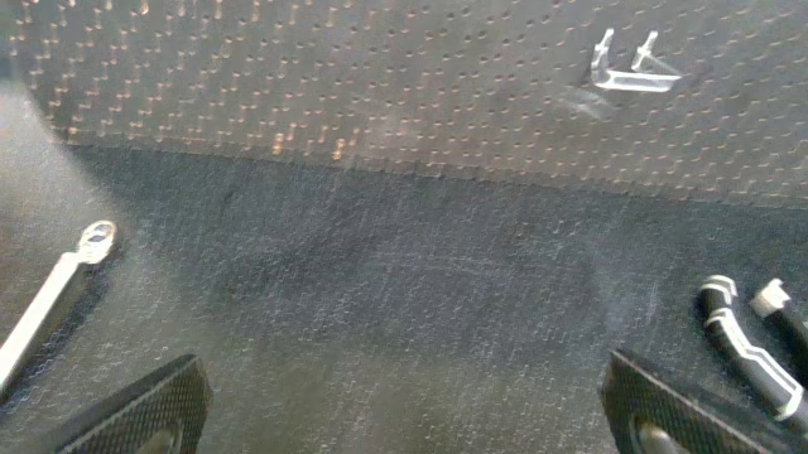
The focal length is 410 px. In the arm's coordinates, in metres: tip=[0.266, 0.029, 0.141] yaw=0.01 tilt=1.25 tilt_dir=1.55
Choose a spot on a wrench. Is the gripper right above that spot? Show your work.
Wrench: pixel (52, 303)
Where the gripper would land: below the picture
Gap right in the picture ≈ -0.200 m
Gap up in the picture ≈ 0.082 m
Picture right, in the arm's axes = (cos(yaw), sin(yaw)) = (cos(0.01), sin(0.01)) = (1.000, 0.010)
Picture up, in the arm's axes = (-sin(yaw), cos(yaw)) = (-0.010, 1.000)
Move = gap right × picture right + gap up × picture up = -0.200 × (1.000, 0.010) + 0.082 × (-0.010, 1.000) = (-0.201, 0.080) m
Goal = tip + move = (0.266, 0.029) + (-0.201, 0.080) = (0.065, 0.109) m
Distance to move = √((-0.201)² + 0.080²) = 0.216 m
Lined up (within 0.02 m)? 0.216 ≥ 0.02, so no
